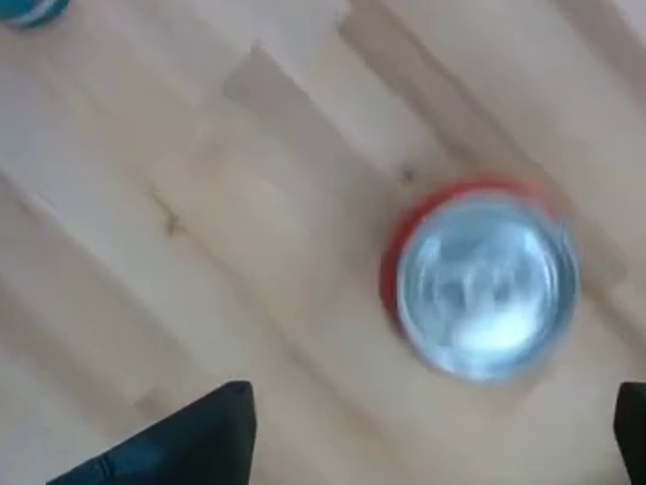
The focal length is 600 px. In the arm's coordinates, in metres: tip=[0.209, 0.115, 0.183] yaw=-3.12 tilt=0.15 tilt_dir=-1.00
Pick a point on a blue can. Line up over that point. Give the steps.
Blue can: at (17, 13)
Going straight down, the gripper lands at: (449, 320)
Gap right in the picture ≈ -0.187 m
Gap up in the picture ≈ 0.110 m
Picture right, in the arm's axes = (cos(yaw), sin(yaw)) = (cos(-3.12), sin(-3.12)) = (-1.000, -0.022)
Picture up, in the arm's axes = (-sin(yaw), cos(yaw)) = (0.022, -1.000)
Move = gap right × picture right + gap up × picture up = -0.187 × (-1.000, -0.022) + 0.110 × (0.022, -1.000) = (0.189, -0.106) m
Target = tip + move = (0.209, 0.115) + (0.189, -0.106) = (0.398, 0.009) m
Distance to move = √(0.189² + (-0.106)²) = 0.217 m
Lined up before moving (within 0.02 m)? 0.217 ≥ 0.02, so no
